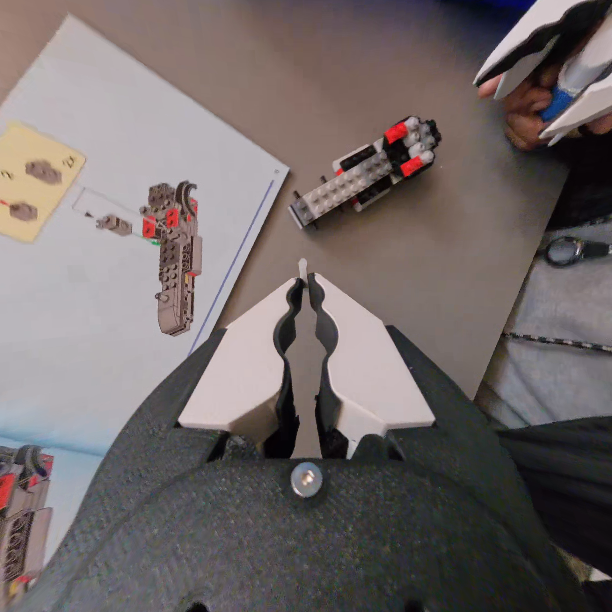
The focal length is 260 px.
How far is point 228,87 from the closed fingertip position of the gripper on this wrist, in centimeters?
12.8

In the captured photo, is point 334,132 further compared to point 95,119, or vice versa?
point 334,132

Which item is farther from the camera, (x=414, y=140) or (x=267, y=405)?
(x=414, y=140)

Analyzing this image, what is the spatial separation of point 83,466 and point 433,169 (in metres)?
0.307

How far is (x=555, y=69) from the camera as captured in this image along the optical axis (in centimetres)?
20.3

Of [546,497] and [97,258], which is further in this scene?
[546,497]

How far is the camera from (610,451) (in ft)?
0.640

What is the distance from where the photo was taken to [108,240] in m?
0.133

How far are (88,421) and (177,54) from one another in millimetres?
205

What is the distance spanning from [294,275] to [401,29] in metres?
0.228

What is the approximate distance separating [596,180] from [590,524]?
13.78 inches

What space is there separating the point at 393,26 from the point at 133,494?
1.071 feet

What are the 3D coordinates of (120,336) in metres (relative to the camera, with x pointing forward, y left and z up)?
(0.134, 0.097, -0.016)

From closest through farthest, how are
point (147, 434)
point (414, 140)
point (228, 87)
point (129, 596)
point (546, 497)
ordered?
point (129, 596), point (147, 434), point (228, 87), point (414, 140), point (546, 497)

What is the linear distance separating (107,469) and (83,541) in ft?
0.039

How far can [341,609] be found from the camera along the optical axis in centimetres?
3.7

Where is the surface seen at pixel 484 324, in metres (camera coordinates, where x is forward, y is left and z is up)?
(0.253, -0.176, -0.019)

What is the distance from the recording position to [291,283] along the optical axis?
4.81 inches

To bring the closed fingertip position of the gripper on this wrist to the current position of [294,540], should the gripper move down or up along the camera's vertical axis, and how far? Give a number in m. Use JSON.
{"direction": "down", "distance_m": 0.055}

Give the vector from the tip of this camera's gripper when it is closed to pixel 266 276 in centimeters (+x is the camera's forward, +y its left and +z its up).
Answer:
(1.5, 2.6, 0.3)

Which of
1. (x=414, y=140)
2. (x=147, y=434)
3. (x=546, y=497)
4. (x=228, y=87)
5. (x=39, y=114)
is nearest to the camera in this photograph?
(x=147, y=434)

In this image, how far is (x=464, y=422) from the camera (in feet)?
0.211

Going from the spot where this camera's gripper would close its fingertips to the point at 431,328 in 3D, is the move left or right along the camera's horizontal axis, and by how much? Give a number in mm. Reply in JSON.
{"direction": "right", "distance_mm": 110}

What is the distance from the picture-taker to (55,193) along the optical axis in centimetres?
12.5

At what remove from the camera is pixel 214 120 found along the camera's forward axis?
154mm

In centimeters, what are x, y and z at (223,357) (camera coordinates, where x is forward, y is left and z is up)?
(8.3, 2.7, -1.7)

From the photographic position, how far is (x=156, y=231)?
5.58 inches
